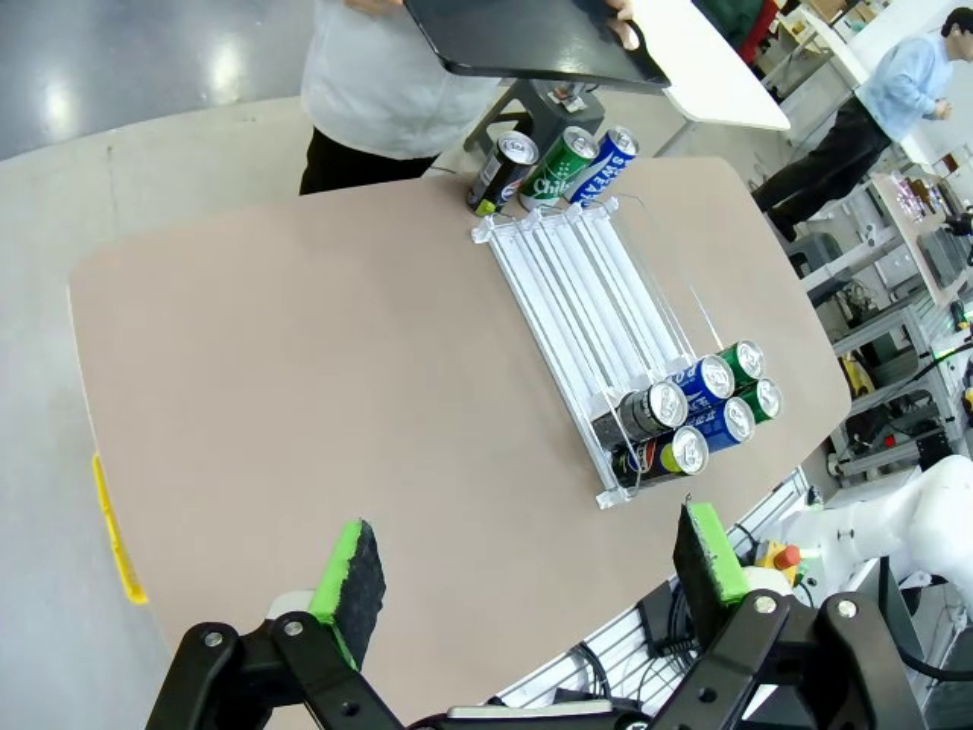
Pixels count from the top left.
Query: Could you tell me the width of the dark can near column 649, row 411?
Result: It's about 52 mm across.
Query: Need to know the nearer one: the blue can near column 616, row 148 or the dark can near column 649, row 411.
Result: The dark can is closest.
